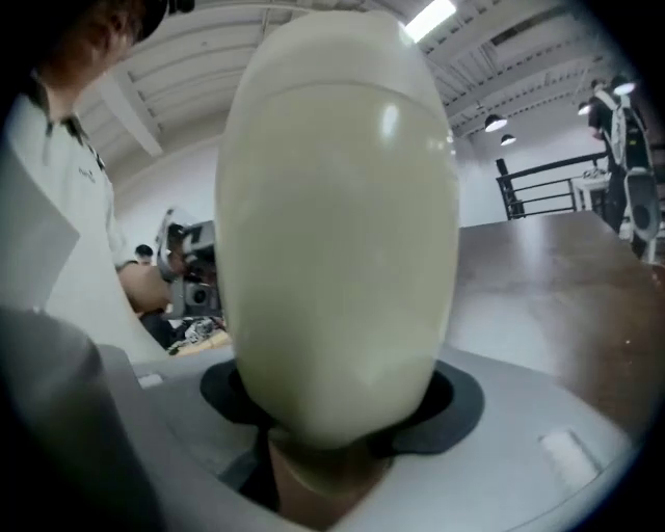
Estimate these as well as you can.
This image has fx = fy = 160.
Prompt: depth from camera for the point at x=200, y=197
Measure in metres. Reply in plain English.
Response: The distance from the camera to the point at x=200, y=197 is 1.323 m.

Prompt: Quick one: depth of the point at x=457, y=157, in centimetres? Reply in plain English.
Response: In camera coordinates, the point at x=457, y=157 has a depth of 309.5 cm.

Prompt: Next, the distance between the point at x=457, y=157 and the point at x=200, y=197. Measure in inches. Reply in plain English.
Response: From the point at x=457, y=157 to the point at x=200, y=197 it is 215.3 in.

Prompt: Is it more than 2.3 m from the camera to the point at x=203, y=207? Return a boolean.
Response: False

